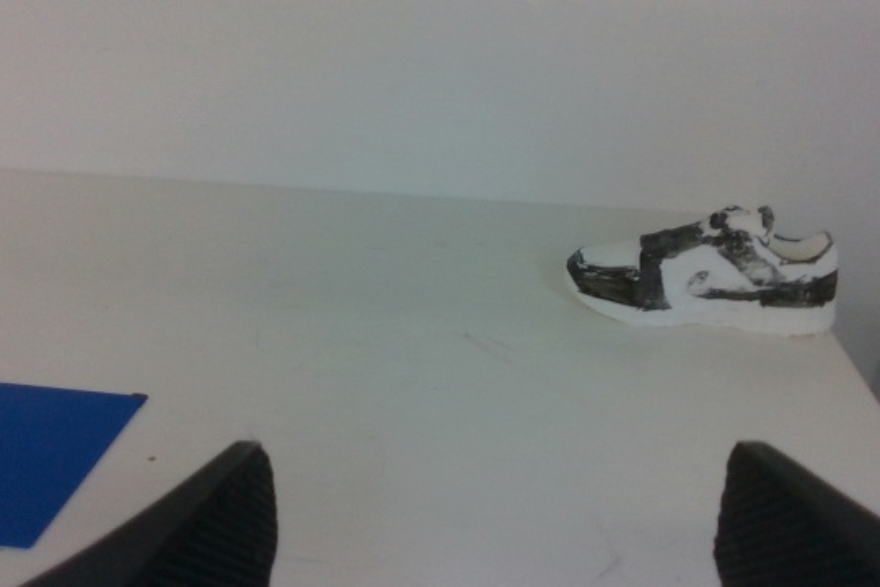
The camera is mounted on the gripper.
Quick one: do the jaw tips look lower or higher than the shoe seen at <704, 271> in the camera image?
lower
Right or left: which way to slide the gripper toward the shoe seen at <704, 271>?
right
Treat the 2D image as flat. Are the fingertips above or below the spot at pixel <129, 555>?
above
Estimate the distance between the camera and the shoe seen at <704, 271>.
roughly 45cm
